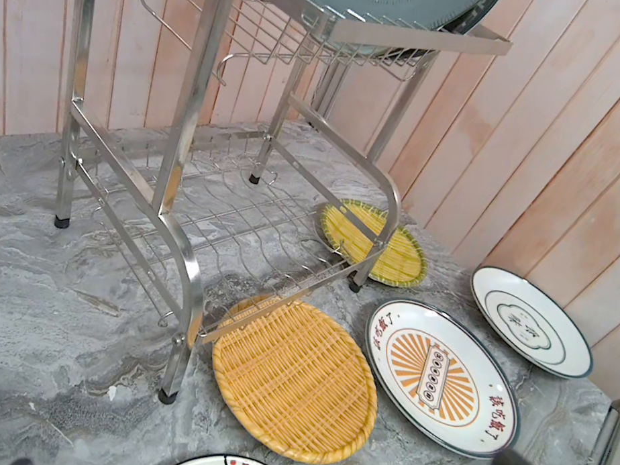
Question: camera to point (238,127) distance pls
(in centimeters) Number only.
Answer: 84.1

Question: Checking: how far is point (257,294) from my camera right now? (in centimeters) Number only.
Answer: 54.1

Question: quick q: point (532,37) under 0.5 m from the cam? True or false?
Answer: false

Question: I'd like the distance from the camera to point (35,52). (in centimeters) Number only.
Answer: 53.7

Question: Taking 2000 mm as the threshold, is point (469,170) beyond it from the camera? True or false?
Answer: false

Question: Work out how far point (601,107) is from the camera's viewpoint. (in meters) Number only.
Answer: 0.722

